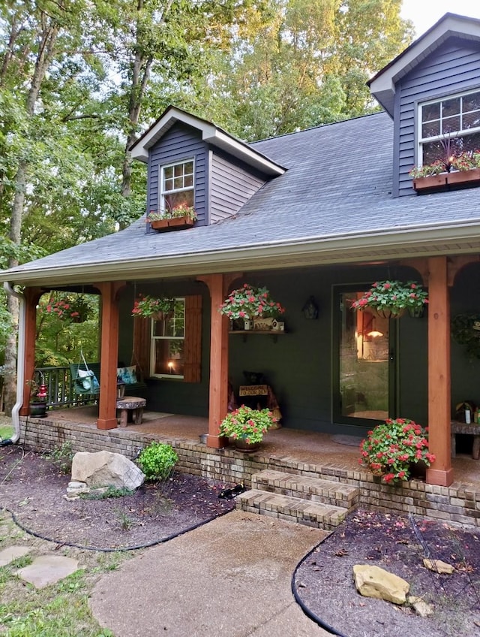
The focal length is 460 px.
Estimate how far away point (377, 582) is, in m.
2.748
